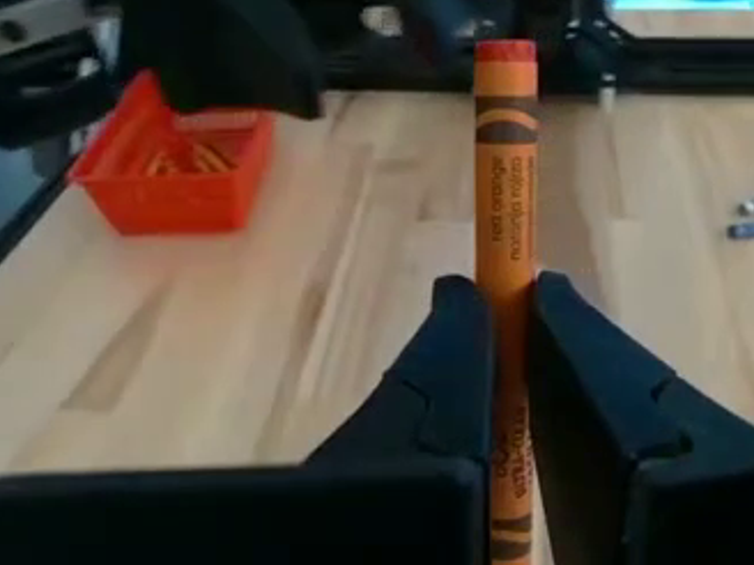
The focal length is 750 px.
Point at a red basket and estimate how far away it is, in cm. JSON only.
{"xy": [168, 198], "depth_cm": 49.3}
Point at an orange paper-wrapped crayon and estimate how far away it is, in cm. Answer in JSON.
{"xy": [506, 79], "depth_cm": 9.9}
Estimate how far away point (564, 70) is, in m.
0.639
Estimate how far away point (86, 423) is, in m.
0.388
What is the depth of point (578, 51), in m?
0.638
